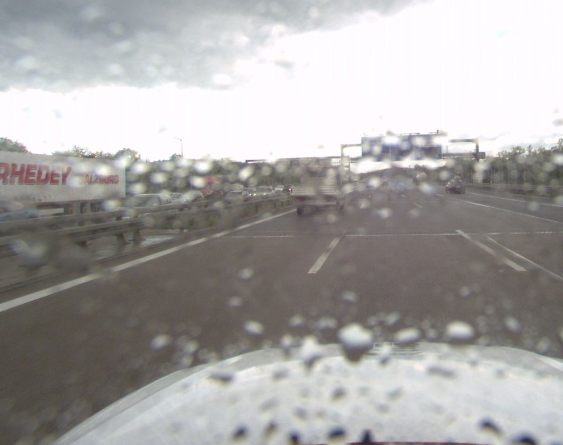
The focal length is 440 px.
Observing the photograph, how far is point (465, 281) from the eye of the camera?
6.02 m

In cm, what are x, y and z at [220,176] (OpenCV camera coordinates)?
(-788, -676, 6571)

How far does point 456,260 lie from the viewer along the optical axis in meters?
7.41

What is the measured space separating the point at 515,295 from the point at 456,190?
4436 centimetres

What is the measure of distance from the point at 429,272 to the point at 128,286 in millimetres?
4525

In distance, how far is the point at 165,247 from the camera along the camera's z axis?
11114 mm

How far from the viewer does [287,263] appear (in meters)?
8.19

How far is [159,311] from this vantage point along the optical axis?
18.7 ft

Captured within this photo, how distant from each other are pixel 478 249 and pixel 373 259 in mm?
2498

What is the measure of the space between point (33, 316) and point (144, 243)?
18.3 ft

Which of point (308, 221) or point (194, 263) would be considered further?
point (308, 221)

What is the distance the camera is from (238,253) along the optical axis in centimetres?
959

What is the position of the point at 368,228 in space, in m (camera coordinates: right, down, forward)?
(2.79, 0.19, 13.46)

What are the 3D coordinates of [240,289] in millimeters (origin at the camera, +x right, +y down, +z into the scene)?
(-485, 904, 6485)

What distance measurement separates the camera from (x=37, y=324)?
552 cm

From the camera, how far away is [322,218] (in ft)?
59.4

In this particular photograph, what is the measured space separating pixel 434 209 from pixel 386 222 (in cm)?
695

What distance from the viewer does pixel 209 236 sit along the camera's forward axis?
1311 centimetres

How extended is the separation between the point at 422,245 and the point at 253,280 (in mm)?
4269

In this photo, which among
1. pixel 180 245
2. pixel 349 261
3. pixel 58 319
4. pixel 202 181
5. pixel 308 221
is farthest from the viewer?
pixel 202 181

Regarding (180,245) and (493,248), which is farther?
(180,245)

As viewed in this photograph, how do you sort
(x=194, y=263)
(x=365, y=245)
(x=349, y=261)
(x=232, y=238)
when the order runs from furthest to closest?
(x=232, y=238)
(x=365, y=245)
(x=194, y=263)
(x=349, y=261)

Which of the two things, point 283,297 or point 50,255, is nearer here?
point 283,297
